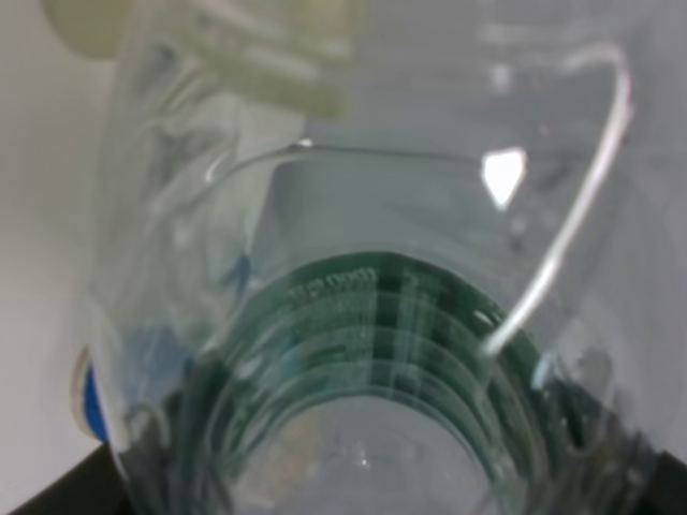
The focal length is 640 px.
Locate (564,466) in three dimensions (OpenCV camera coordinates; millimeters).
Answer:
(33, 30, 96)

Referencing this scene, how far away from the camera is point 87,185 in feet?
0.948

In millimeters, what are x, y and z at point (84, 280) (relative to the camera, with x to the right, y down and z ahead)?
(-116, 9, 294)

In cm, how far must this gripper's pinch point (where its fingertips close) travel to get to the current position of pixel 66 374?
21.2

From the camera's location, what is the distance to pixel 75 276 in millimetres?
289

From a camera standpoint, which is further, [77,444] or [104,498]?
[77,444]

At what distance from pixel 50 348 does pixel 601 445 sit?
25.0 cm

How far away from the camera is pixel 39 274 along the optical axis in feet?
0.891

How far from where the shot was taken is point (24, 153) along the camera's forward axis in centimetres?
25.6

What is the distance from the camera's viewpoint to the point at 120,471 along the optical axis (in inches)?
3.30

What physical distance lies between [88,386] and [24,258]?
70 millimetres

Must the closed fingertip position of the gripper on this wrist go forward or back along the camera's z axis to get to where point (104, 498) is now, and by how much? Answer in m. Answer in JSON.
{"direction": "back", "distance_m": 0.041}

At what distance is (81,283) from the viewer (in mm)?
292

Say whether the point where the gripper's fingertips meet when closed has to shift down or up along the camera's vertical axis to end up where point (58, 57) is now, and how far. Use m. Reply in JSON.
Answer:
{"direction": "up", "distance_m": 0.114}

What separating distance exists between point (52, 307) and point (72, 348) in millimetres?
23

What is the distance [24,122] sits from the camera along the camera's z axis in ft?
0.832

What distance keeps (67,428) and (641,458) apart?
0.264 meters

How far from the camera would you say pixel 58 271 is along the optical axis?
0.920ft

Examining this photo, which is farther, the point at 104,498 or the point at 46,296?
the point at 46,296

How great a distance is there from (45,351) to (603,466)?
25.1 centimetres

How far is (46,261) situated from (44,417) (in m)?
0.067

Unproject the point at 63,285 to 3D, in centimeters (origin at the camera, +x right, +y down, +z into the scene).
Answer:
(-12.1, 1.1, 28.4)

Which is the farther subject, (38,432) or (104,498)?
(38,432)

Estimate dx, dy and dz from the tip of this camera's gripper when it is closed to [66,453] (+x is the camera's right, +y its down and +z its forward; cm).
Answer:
(-12.7, 5.5, 17.1)

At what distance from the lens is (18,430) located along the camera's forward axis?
26.4 centimetres
